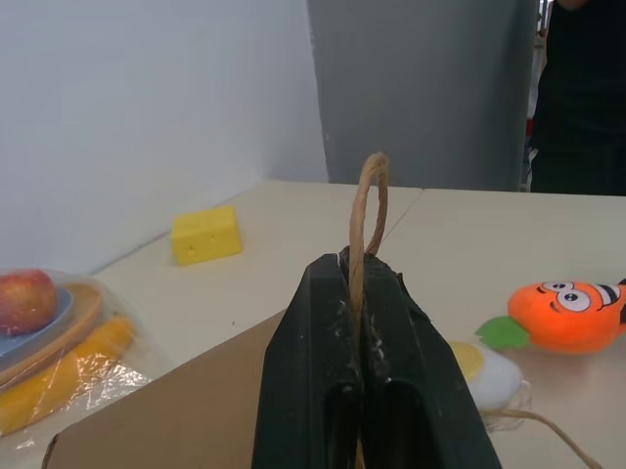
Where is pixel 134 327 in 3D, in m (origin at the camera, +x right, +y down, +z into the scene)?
(-0.213, 0.109, 0.458)

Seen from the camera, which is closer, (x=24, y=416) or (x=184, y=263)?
(x=24, y=416)

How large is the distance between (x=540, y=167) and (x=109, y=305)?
3.172 feet

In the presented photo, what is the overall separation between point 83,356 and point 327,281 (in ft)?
1.25

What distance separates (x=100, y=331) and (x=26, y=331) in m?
0.07

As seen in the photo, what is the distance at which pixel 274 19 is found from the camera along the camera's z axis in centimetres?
83.6

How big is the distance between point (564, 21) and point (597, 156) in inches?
12.55

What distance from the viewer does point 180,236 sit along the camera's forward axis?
0.58 meters

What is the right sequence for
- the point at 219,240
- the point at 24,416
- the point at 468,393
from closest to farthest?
the point at 468,393 < the point at 24,416 < the point at 219,240

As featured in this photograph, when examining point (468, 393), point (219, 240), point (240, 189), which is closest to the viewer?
point (468, 393)

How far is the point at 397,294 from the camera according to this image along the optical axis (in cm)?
7.2

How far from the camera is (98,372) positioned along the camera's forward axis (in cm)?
36.4

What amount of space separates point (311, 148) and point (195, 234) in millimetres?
540

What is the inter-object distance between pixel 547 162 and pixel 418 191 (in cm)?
43.7

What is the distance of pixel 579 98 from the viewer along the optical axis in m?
0.88

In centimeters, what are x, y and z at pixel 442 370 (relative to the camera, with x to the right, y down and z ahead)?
(2.0, 2.1, 6.0)

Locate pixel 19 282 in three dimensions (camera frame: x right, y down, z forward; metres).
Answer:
(-0.313, 0.050, 0.406)

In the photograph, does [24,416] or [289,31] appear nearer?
[24,416]

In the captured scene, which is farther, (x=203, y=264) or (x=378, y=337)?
(x=203, y=264)

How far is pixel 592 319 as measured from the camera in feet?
0.89

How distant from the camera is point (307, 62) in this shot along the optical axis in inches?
37.48

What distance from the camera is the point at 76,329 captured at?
1.227 ft

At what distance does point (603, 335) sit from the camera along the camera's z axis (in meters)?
0.27
